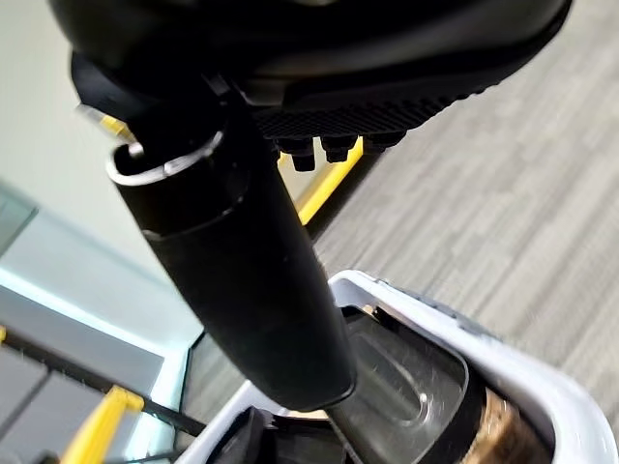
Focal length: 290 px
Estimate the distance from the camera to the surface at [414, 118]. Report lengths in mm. 67 mm.
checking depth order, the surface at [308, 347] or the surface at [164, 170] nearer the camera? The surface at [164, 170].
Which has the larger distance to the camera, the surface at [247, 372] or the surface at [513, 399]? The surface at [513, 399].
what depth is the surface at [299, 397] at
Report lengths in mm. 91 mm.
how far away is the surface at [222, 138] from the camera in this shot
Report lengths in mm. 56 mm.
